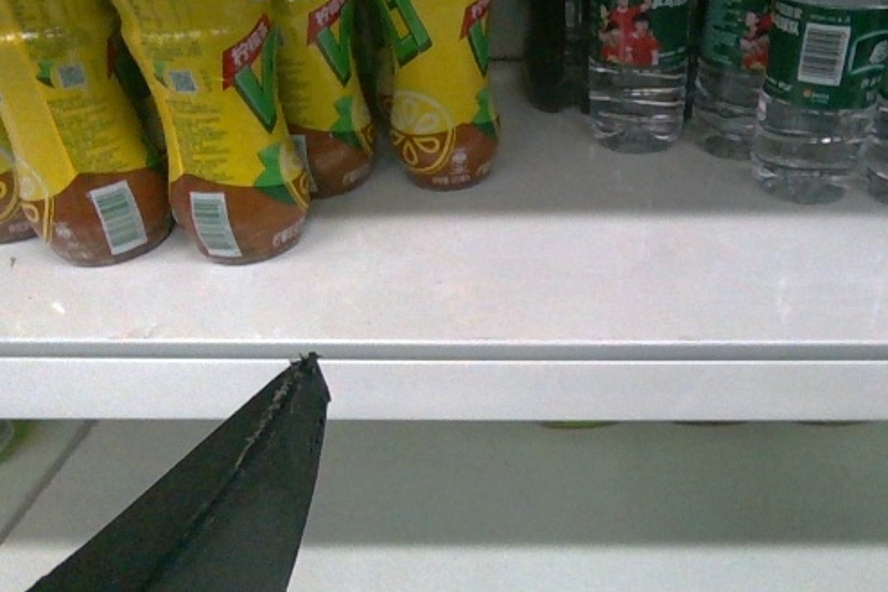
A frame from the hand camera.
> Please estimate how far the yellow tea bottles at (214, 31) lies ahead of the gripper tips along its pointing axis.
Still 23.5cm.
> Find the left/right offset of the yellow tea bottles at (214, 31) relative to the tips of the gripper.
15.2cm left to line up with the yellow tea bottles at (214, 31).
